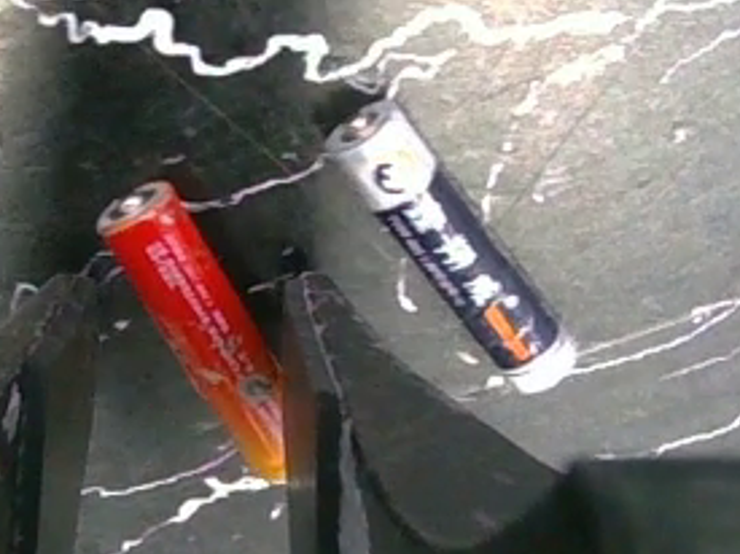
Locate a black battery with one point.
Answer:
[453, 246]

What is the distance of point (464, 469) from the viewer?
85mm

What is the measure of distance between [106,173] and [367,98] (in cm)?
3.3

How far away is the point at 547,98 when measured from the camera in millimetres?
144

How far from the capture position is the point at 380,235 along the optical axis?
0.150m

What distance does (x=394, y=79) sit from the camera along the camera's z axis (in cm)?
14.0

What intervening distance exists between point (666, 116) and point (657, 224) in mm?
15

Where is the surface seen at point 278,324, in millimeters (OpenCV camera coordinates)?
(-12, 6, 154)

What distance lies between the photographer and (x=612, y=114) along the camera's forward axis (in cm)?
14.6

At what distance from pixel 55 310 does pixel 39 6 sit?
0.035 m

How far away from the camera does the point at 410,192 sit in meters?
0.137

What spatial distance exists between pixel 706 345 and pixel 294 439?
0.063 m

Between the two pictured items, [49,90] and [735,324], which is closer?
[49,90]

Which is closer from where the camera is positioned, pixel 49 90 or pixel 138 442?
pixel 49 90

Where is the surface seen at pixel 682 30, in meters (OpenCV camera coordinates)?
(0.037, -0.030, 0.141)

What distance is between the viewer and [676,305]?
0.160 meters

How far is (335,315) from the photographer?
0.126m

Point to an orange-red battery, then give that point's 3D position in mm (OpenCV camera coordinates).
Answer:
(195, 326), at (-22, 6, 146)

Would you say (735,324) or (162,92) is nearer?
(162,92)
